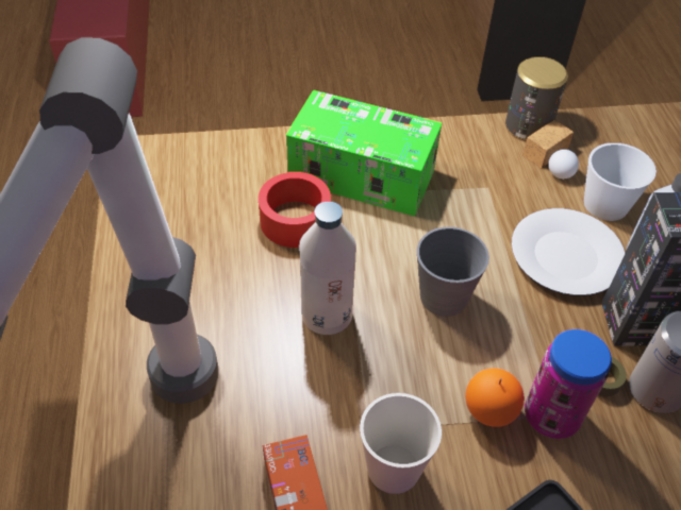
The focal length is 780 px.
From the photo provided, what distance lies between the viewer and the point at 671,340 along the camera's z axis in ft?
2.761

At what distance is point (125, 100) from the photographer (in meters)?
0.605

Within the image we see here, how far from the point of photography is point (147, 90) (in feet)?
7.949

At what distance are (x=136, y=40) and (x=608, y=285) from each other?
5.781 ft

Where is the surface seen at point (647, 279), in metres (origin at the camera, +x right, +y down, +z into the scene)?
(0.346, 0.028, 0.881)

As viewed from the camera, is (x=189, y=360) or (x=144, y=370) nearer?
(x=189, y=360)

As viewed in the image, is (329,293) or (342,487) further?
(329,293)

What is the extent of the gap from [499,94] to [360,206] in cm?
143.2

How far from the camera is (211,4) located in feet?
8.969

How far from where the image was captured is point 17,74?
2458mm

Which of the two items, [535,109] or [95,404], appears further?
[535,109]

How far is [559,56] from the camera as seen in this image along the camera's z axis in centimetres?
232.8

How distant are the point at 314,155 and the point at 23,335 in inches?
42.32

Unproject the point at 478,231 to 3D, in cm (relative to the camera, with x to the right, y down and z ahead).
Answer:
(19.4, -3.4, 110.0)

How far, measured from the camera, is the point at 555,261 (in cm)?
106.2

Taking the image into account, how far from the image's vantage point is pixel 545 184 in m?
1.164

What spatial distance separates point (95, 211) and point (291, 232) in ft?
3.942
